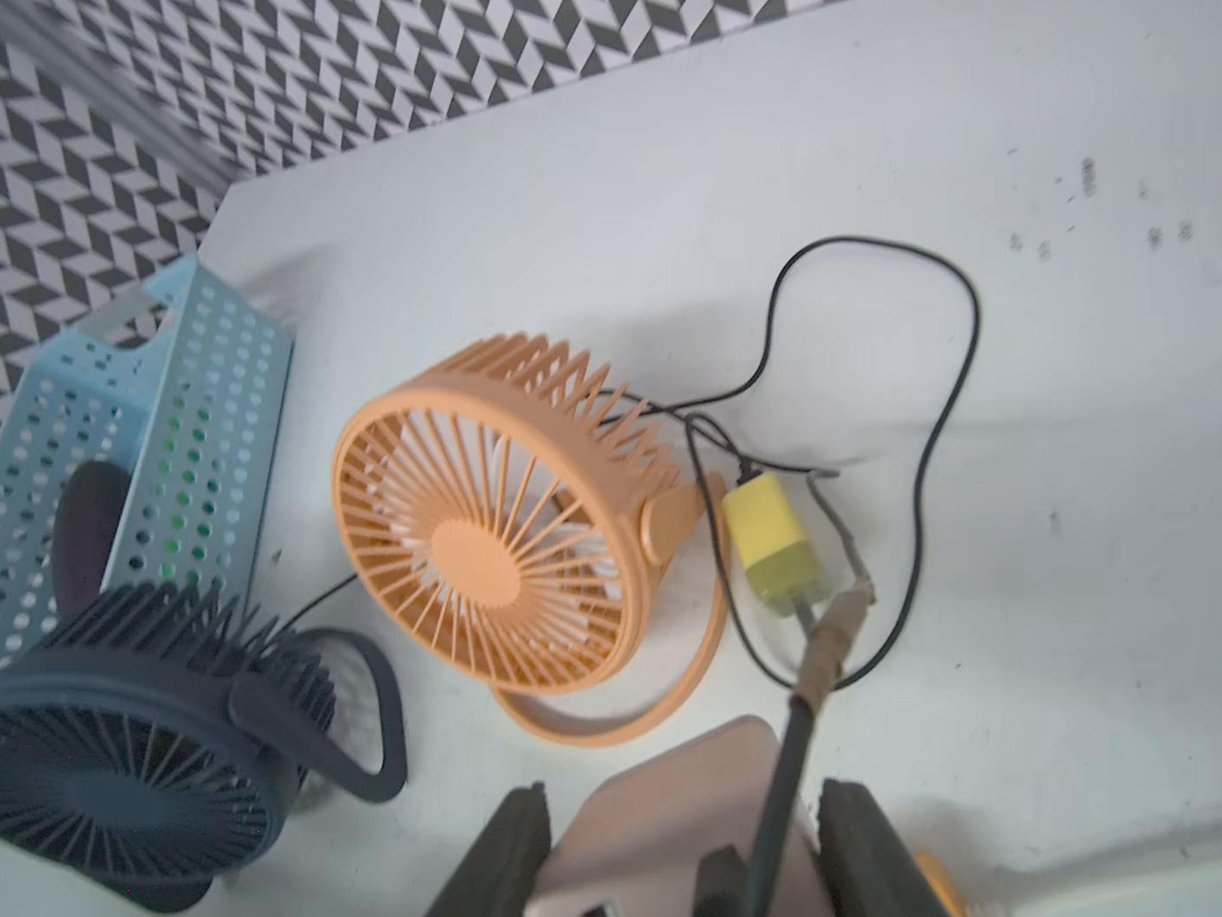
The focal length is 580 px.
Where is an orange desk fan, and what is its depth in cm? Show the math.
Position in the image: (494, 542)
Edge pixels: (427, 370), (651, 727)
Apparent span = sqrt((651 - 427)^2 + (727 - 370)^2) = 421 px
True span: about 16.5 cm
Distance = focal length * true span / apparent span = 580 * 16.5 / 421 = 22.7 cm
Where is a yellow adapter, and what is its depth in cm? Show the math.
Position in the image: (764, 542)
Edge pixels: (742, 561), (804, 530)
Apparent span = sqrt((804 - 742)^2 + (561 - 530)^2) = 69 px
True span: about 2.6 cm
Distance = focal length * true span / apparent span = 580 * 2.6 / 69 = 21.9 cm
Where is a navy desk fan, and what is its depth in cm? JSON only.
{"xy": [122, 768], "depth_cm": 23.6}
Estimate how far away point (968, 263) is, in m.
0.279
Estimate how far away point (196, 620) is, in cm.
26.4
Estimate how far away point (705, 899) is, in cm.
7.8
